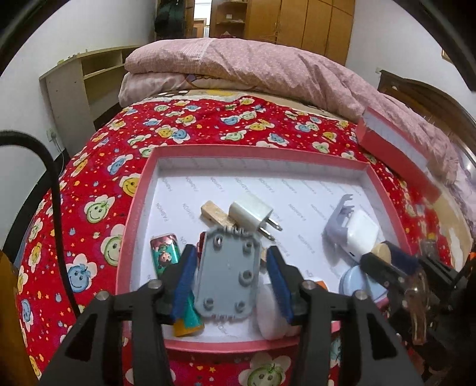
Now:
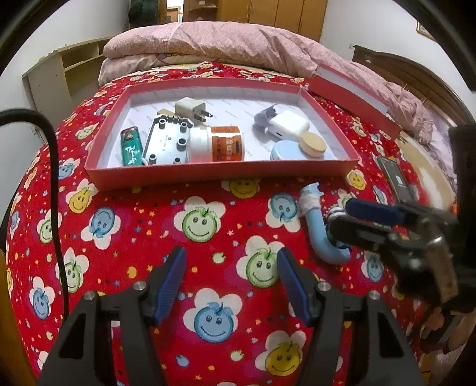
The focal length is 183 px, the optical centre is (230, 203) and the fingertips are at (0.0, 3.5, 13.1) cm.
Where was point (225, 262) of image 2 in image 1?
out of view
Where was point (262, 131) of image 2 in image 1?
[332, 245]
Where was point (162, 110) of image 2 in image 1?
[210, 205]
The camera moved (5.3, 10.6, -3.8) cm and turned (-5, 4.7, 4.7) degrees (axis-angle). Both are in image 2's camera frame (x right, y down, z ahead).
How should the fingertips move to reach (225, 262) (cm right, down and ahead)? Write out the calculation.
In image 1: out of view, so can't triangulate
Depth by eye ≈ 12.7 cm
Right of the camera ≈ -0.4 cm
Down from the camera ≈ 4.3 cm
From the fingertips = (right, down, depth) − fingertips = (-0.4, 4.3, 12.7) − (0.0, 3.5, 13.1) = (-0.4, 0.8, -0.4) cm
Between the fingers? yes
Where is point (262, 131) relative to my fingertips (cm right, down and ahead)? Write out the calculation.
In image 1: (332, 245)
Lens distortion: too large to triangulate
Depth by eye ≈ 20.8 cm
Right of the camera ≈ 3.9 cm
Down from the camera ≈ -8.7 cm
From the fingertips = (right, down, depth) − fingertips = (3.9, -8.7, 20.8) − (0.0, 3.5, 13.1) = (3.9, -12.2, 7.7) cm
Between the fingers? no
